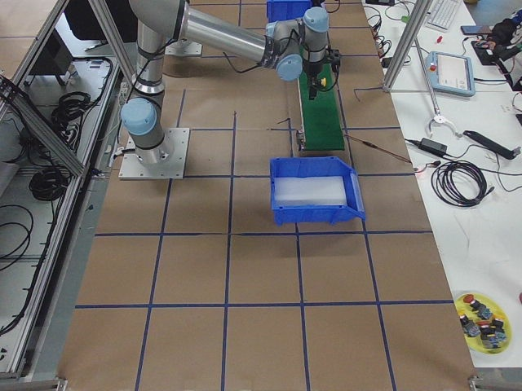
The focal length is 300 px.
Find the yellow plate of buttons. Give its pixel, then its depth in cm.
(486, 327), 94.9 cm
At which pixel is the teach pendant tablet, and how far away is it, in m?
(452, 73), 1.530 m
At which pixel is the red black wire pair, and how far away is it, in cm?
(371, 146), 124.4 cm
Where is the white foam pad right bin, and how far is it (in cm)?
(289, 191), 111.4 cm
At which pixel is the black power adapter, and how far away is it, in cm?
(429, 144), 132.4 cm
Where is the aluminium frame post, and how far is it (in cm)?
(418, 16), 109.9 cm
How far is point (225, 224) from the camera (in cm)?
108.1
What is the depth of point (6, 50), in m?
1.529
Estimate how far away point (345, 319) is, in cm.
92.2
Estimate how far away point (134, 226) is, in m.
1.082
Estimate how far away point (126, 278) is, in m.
0.986
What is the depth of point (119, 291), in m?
0.968
